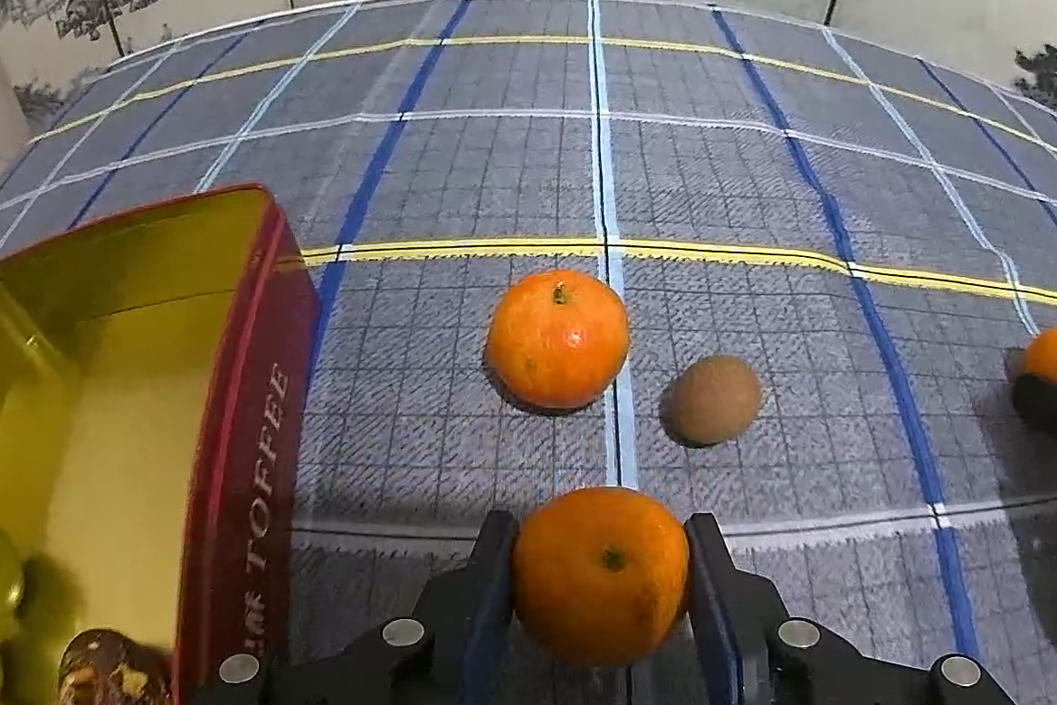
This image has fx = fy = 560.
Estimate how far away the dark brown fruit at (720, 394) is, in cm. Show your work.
Physical size ≈ 2.9 cm
Endpoints: (673, 436), (750, 369)
Apparent size = √((750 − 673)² + (436 − 369)²) = 102 px
Distance from the camera = focal length × physical size ÷ apparent size = 560 × 2.9 ÷ 102 = 15.9 cm
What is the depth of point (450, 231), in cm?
20.7
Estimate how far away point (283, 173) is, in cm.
22.7
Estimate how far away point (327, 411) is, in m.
0.160
